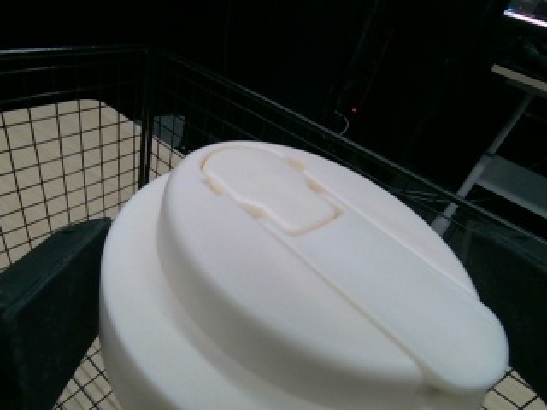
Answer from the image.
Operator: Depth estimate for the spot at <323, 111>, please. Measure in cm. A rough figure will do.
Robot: 149 centimeters.
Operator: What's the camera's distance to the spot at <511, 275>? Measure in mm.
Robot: 80 millimeters.
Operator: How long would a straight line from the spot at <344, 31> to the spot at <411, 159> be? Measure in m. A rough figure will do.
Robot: 0.56 meters.
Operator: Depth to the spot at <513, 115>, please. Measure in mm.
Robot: 1501 millimeters.
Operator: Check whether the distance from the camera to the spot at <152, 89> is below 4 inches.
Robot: Nope.
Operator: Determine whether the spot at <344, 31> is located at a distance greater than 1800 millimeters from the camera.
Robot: Nope.
